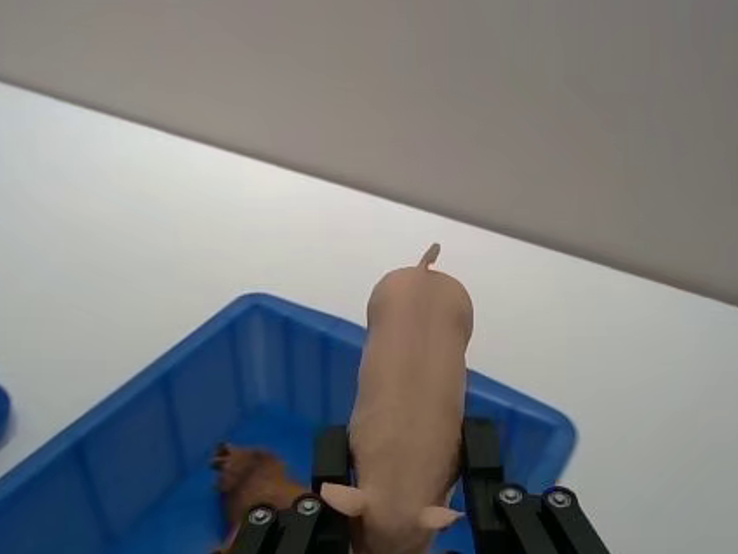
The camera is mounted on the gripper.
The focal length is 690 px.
shallower of pixel x=476, y=195 and the pale pink pig doll at x=413, y=373	the pale pink pig doll at x=413, y=373
pixel x=110, y=518 distance from viewpoint	302 mm
depth at pixel x=119, y=270	495 mm
pixel x=731, y=60 observed depth	419 mm
